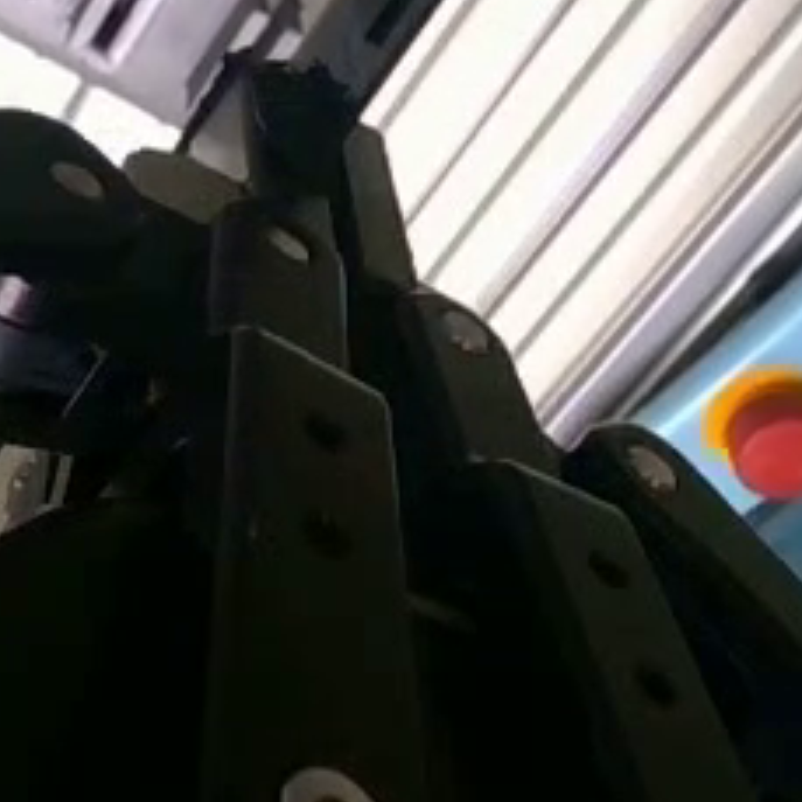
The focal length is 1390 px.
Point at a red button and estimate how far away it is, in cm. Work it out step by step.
Location: (779, 436)
Edge pixels: (765, 395), (798, 495)
Apparent size = sqrt((798 - 765)**2 + (495 - 395)**2) = 105 px
Physical size ~ 3.0 cm
Distance from the camera = focal length * physical size / apparent size = 1390 * 3.0 / 105 = 39.7 cm
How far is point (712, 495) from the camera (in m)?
0.12
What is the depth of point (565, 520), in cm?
9.5
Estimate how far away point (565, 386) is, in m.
0.44
